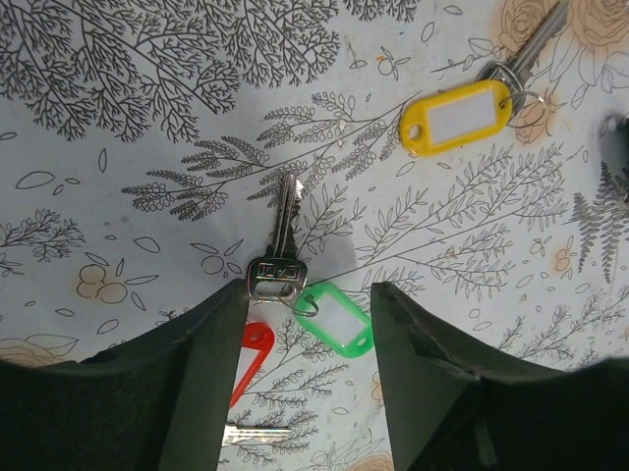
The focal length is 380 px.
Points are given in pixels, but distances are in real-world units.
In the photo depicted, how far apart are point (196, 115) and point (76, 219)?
0.053m

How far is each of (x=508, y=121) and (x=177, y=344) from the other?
5.93 inches

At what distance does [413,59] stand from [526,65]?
0.051 meters

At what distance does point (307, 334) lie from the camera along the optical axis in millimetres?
169

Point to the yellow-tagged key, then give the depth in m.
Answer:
(455,116), 0.150 m

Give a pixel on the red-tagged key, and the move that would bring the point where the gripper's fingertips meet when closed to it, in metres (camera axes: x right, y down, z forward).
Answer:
(251, 353), offset (-0.024, 0.030, 0.013)

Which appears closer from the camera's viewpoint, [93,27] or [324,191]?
[93,27]

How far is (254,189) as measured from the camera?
5.50 inches

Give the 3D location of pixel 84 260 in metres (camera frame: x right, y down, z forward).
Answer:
(-0.081, 0.007, 0.131)

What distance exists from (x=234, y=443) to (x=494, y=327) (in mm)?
145

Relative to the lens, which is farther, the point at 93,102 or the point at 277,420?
the point at 277,420

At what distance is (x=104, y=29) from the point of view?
4.34 inches

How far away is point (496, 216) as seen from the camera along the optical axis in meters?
0.177

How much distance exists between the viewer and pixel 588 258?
0.206 meters

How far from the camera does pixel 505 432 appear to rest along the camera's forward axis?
0.052m

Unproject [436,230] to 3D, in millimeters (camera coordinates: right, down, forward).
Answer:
(53, -5, 170)

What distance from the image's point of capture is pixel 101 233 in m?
0.130

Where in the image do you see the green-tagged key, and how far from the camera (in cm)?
[285,235], 14.8 cm

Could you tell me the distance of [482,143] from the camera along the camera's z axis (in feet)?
0.528

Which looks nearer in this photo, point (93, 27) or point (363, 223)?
point (93, 27)
